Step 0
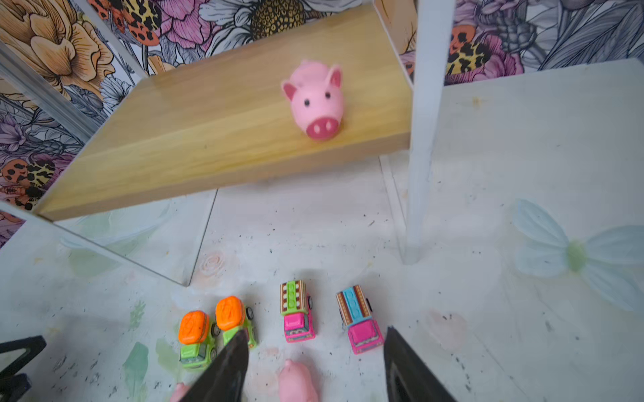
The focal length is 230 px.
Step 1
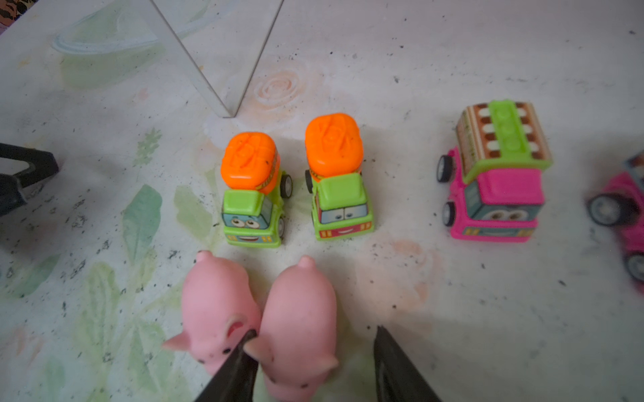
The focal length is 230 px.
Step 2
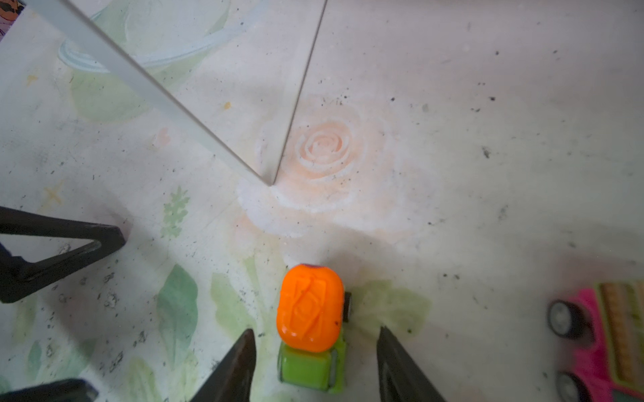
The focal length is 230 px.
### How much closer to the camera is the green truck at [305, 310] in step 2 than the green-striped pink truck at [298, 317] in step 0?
13.1 centimetres

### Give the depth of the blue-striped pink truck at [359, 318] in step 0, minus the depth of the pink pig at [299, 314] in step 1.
11.3 centimetres

